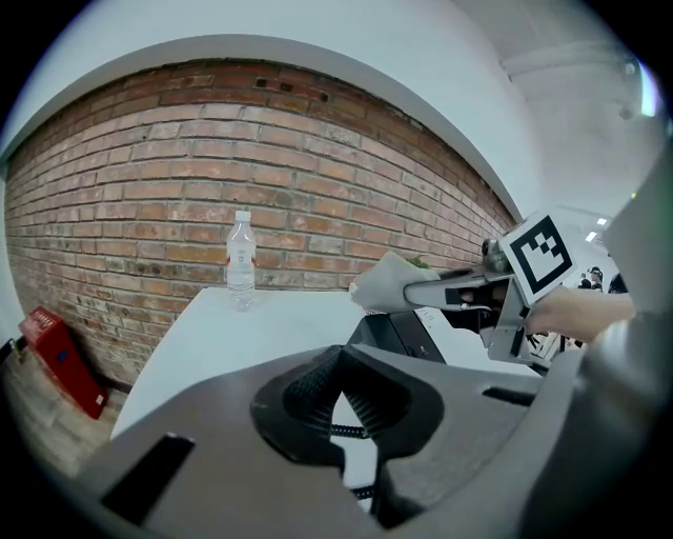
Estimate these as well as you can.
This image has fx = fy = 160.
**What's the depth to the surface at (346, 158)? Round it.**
43 centimeters

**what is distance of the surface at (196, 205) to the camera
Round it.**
33 centimeters

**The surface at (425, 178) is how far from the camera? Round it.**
55 centimeters

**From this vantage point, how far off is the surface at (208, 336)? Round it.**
24 centimeters

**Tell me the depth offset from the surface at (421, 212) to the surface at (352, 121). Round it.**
-19 centimeters

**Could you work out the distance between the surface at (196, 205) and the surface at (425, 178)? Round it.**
80 centimeters

